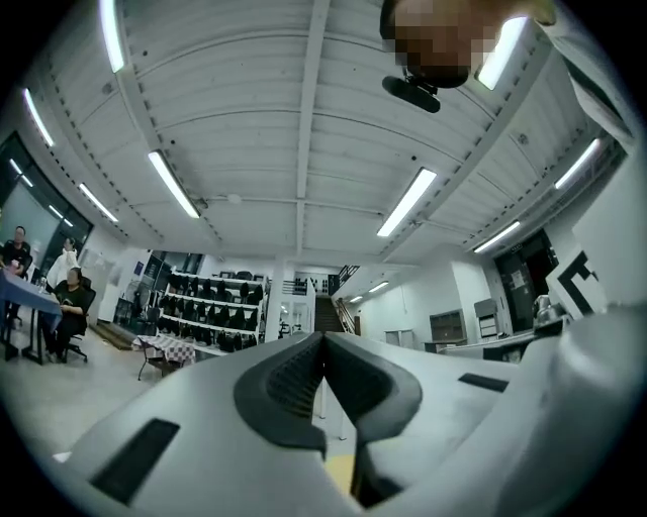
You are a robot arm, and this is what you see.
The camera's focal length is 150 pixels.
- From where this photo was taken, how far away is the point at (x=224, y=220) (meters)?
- The distance from the camera to the point at (x=224, y=220) is 2.671 meters.
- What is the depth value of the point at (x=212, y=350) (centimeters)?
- Seen from the camera, the point at (x=212, y=350) lies at a depth of 193.4 centimeters.
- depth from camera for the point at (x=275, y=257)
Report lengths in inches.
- Relative to the camera, the point at (x=275, y=257) sits at a depth of 135.2 inches.
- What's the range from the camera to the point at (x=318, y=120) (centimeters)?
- From where the picture was taken, the point at (x=318, y=120) is about 126.5 centimeters away.
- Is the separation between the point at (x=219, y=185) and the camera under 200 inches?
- yes
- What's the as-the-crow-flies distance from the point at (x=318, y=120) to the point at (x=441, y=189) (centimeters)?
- Taking depth into account, the point at (x=318, y=120) and the point at (x=441, y=189) are 203.1 centimeters apart.
